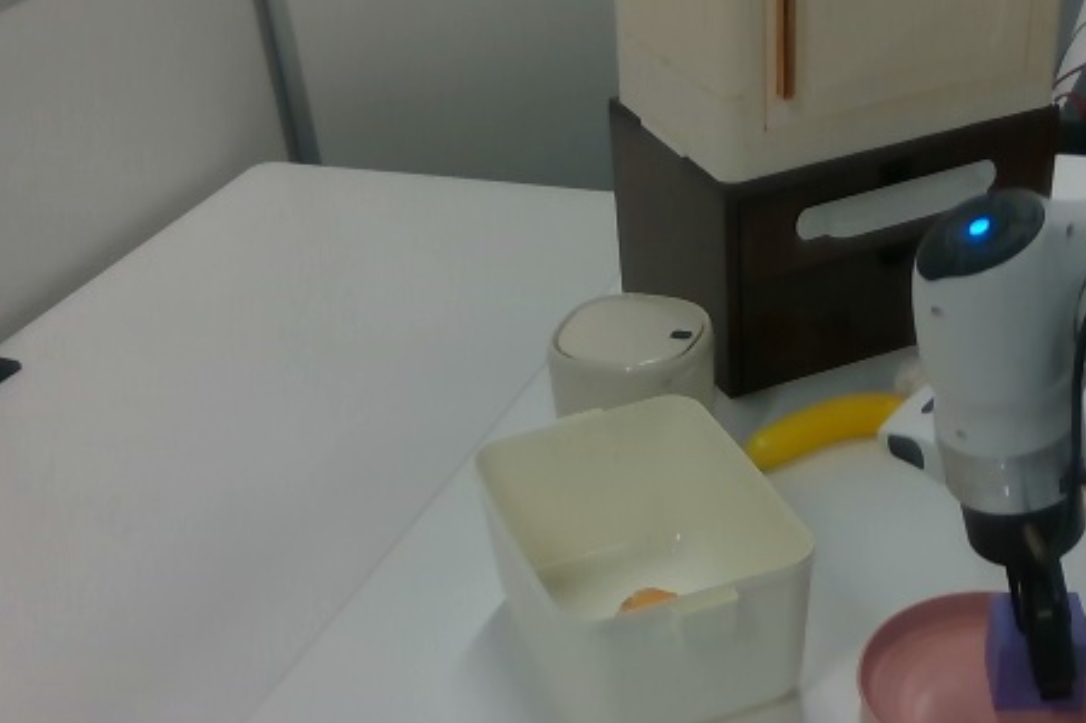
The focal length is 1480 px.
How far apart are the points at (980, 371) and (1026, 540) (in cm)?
14.0
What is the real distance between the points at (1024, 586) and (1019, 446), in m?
0.12
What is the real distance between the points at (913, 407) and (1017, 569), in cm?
12.1
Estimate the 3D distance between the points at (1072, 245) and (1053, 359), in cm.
6.2
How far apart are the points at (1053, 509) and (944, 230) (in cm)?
19.3
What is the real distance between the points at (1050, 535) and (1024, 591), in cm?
4.6
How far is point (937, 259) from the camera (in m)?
0.80
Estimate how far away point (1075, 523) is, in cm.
90.8
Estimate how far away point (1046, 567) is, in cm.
91.7
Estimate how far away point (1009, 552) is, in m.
0.91
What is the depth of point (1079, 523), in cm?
91.3
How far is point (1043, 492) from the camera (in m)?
0.87
